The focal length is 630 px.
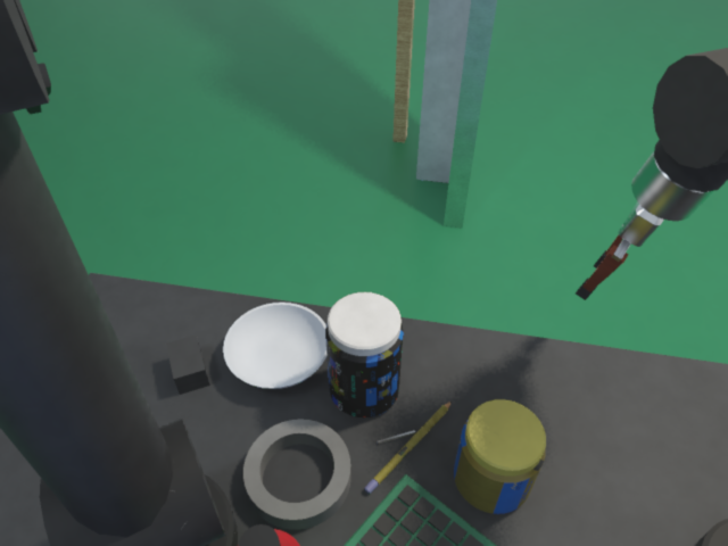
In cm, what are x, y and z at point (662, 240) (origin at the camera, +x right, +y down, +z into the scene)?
(97.8, -10.6, 205.3)

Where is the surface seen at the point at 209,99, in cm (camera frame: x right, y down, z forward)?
(-65.2, -73.4, 265.2)

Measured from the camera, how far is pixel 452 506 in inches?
24.99

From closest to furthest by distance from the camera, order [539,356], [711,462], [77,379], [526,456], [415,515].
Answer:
1. [77,379]
2. [526,456]
3. [415,515]
4. [711,462]
5. [539,356]

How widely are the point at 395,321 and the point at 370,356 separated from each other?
0.144 ft

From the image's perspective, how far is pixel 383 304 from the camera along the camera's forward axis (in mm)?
650

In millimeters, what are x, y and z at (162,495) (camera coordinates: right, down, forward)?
(-155, 170, 480)

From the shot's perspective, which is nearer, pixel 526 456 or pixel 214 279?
pixel 526 456

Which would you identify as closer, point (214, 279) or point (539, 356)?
point (539, 356)

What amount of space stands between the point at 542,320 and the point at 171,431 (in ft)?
4.795

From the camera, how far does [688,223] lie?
83.08 inches

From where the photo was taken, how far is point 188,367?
71.3 cm

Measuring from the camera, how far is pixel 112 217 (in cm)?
213.2

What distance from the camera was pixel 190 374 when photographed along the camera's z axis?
708 millimetres

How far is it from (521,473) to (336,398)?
22.0 centimetres

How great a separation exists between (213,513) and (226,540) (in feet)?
0.303

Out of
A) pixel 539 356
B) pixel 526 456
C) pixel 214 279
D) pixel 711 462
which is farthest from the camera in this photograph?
pixel 214 279

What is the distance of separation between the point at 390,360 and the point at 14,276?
403 millimetres

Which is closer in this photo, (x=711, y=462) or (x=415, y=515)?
(x=415, y=515)

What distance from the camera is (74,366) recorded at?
347 millimetres

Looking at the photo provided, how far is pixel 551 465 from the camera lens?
2.183 feet

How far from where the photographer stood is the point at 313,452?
2.219ft

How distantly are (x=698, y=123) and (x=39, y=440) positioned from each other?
0.509 meters
